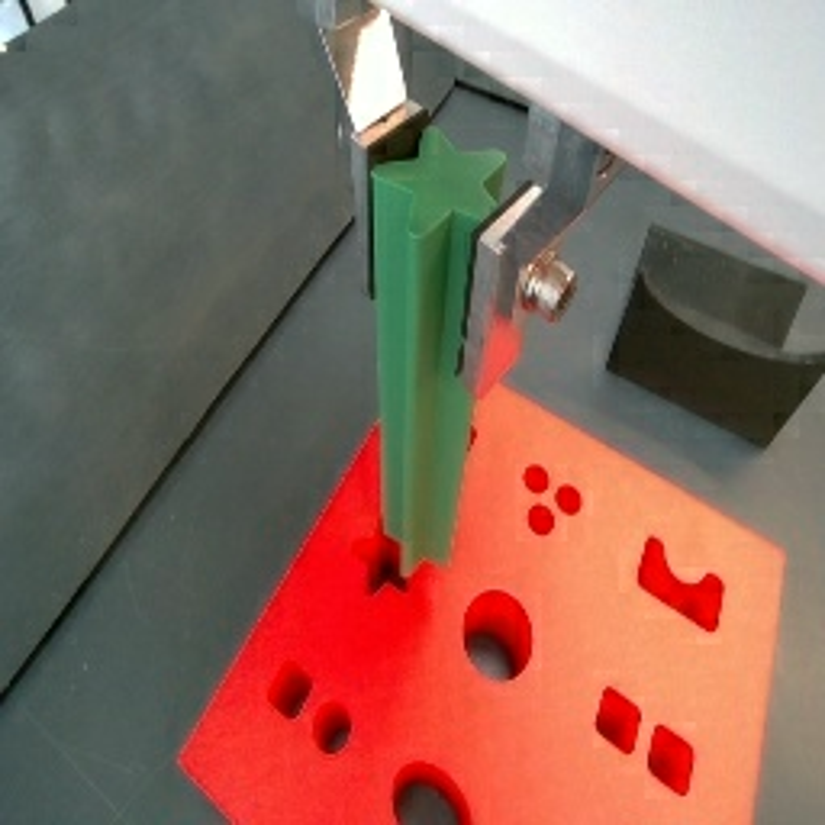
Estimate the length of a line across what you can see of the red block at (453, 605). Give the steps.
Actual size ≈ 26.9 cm
Edges: (269, 605), (778, 605)
Size in pixels = 778 − 269 = 509 px
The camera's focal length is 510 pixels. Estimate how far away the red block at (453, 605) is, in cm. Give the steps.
Depth = focal length × actual size ÷ size in pixels = 510 × 26.9 ÷ 509 = 27.0 cm
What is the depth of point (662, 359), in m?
0.367
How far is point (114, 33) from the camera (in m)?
0.336
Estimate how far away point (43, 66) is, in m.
0.308
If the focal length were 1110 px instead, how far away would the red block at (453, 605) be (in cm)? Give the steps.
Depth = focal length × actual size ÷ size in pixels = 1110 × 26.9 ÷ 509 = 58.7 cm
